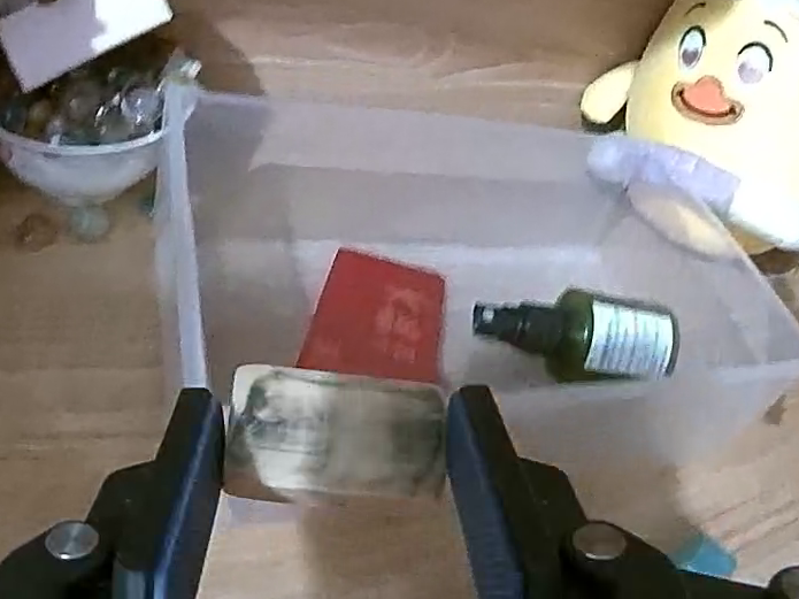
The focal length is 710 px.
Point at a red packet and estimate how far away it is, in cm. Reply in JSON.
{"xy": [379, 308], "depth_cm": 30.2}
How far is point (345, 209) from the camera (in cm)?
34.0
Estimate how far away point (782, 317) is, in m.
0.267
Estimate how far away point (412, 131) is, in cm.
31.7
